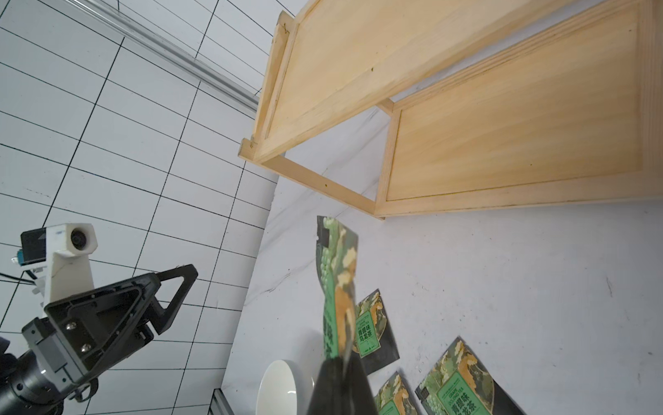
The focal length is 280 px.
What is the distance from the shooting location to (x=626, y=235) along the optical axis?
20.8 cm

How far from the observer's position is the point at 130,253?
646 mm

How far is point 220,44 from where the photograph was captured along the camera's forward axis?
25.64 inches

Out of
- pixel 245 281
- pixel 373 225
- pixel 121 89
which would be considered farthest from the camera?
pixel 245 281

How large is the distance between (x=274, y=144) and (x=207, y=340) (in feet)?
2.149

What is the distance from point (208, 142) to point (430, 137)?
604 millimetres

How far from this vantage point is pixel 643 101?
0.684ft

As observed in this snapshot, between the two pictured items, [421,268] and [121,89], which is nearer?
[421,268]

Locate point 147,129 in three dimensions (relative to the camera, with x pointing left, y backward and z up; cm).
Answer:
(43.6, -68.0, 17.2)

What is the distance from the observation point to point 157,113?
27.30 inches

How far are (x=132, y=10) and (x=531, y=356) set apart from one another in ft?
2.927

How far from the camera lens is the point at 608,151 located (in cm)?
21.5

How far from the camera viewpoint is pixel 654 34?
0.216m

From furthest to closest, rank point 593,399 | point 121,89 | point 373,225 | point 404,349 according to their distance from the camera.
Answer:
point 121,89 → point 373,225 → point 404,349 → point 593,399

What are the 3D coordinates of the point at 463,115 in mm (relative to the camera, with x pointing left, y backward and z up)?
(-165, -342, 107)

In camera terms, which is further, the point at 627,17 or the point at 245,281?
the point at 245,281

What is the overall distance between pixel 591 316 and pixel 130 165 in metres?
0.820

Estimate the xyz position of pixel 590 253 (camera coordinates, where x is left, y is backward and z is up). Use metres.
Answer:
(-0.216, -0.222, -0.035)

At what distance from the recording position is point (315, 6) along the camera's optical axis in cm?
30.5

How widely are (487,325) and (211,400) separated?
74.8 centimetres

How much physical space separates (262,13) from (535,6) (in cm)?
55.7

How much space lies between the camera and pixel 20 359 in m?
0.267

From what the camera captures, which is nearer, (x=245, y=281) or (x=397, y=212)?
(x=397, y=212)
